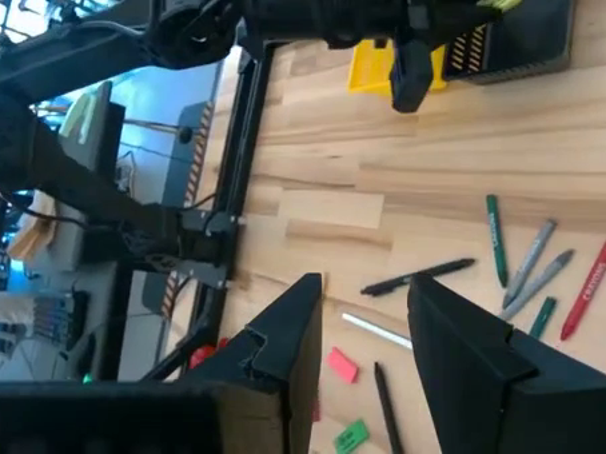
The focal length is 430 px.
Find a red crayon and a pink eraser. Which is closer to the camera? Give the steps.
Red crayon: pixel (601, 266), depth ≈ 33.6 cm
Pink eraser: pixel (346, 367), depth ≈ 50.8 cm
Compare the depths: 33.6 < 50.8
Closer to the camera: red crayon
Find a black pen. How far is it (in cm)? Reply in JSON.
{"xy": [387, 286], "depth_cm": 48.4}
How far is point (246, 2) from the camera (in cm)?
31.6
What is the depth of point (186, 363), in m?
0.700
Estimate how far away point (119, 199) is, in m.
0.569
